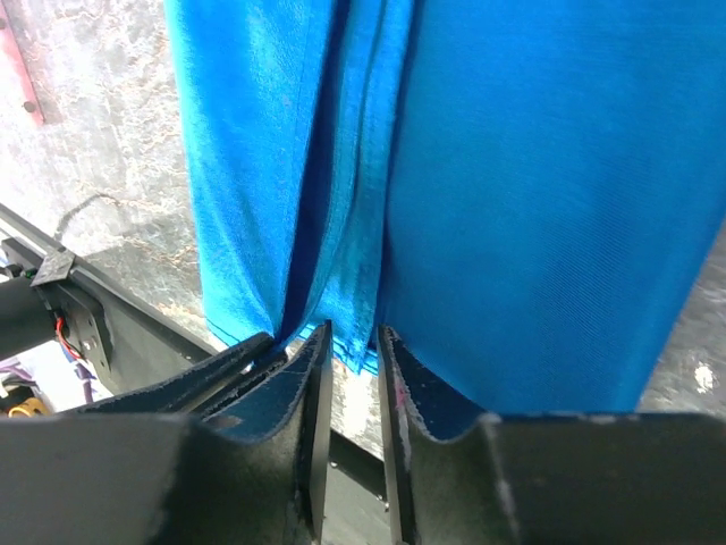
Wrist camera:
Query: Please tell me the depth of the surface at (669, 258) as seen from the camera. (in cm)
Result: 9.2 centimetres
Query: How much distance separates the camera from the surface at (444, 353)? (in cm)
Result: 13.7 centimetres
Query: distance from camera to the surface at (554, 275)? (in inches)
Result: 4.2 inches
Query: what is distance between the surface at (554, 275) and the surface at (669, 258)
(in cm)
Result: 2.4 centimetres
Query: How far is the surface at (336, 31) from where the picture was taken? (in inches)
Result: 4.6 inches
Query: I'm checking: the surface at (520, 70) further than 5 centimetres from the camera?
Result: yep
